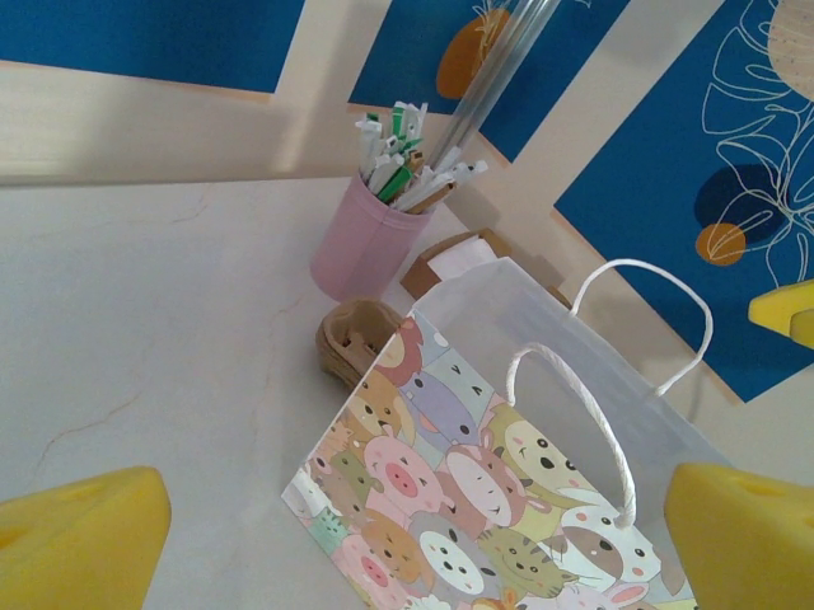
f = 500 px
Q1. Left or right of the claw is the bag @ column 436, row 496?
A1. right

Q2. How much should the hand move up or down, in its own frame, to line up with the bag (cm)? A rough figure will do. Number only. Use signs: + is down.
A2. 17

Q3. In gripper-forward terms, how far away is the bag from the tips (cm)? A rough figure will do. Number only.
A3. 16

